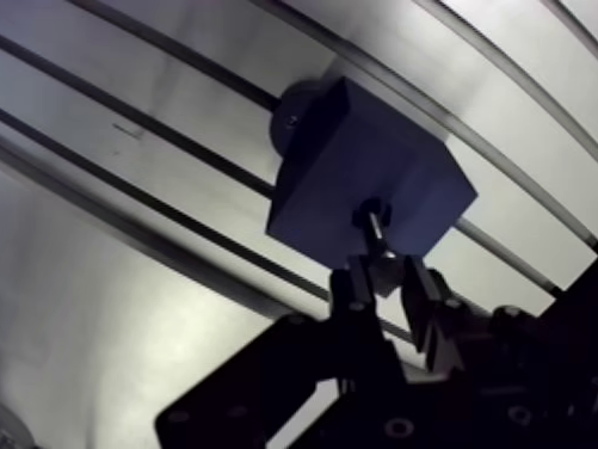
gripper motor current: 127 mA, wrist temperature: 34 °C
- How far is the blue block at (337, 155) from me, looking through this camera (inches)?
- About 7.9 inches.
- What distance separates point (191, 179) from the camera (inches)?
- About 11.3 inches.
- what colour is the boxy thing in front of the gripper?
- it's dark blue.
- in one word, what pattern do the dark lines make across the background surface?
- stripes
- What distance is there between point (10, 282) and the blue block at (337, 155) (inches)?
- About 11.7 inches.
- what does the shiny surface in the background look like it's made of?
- metal, by the look of it
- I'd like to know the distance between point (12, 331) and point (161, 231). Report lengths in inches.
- About 7.8 inches.
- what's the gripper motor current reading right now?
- 127 mA
